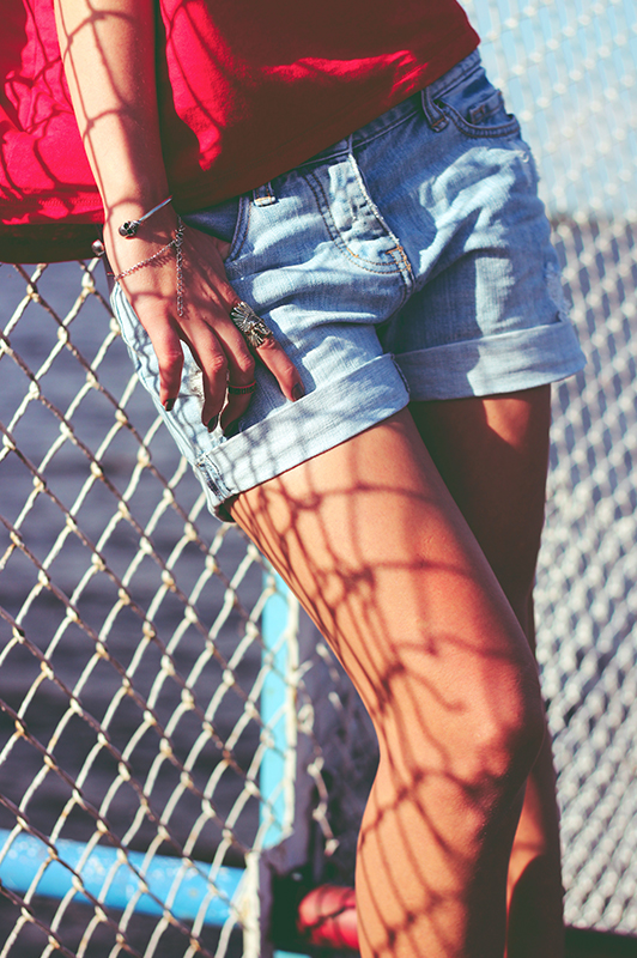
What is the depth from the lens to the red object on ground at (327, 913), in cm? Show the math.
Edges: (327, 884), (327, 946)
Actual span across the view ≈ 6.9 cm
Apparent span = 946 − 884 = 62 px
Focal length ≈ 2070 px
Distance from the camera = focal length × actual span / apparent span = 2070 × 6.9 / 62 = 230.4 cm
